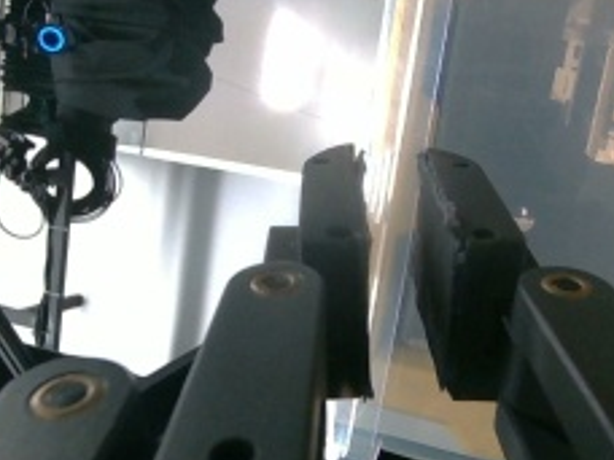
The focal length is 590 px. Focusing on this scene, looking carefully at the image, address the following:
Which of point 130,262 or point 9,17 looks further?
point 130,262

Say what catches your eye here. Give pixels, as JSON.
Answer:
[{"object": "transparent drawer", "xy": [591, 157]}]

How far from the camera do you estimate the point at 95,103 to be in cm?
161.7

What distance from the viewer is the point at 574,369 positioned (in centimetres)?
6.2

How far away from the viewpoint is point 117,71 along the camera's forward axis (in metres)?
1.562

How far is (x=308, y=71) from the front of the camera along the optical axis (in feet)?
6.819

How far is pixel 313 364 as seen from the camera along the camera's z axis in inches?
2.55

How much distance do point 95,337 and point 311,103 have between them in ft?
3.640

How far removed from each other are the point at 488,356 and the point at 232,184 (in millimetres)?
1961

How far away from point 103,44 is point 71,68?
0.110 m

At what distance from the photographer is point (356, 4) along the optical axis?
81.28 inches

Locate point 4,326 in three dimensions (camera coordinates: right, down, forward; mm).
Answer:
(-720, 234, 1444)

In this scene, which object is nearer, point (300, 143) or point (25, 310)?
point (25, 310)

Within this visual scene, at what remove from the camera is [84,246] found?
6.846ft

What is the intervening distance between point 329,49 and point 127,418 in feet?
6.941

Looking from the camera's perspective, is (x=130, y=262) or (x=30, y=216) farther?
(x=130, y=262)

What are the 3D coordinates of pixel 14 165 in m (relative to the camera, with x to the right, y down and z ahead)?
(-0.764, -0.168, 1.603)

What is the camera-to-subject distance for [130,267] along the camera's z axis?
2.063 metres
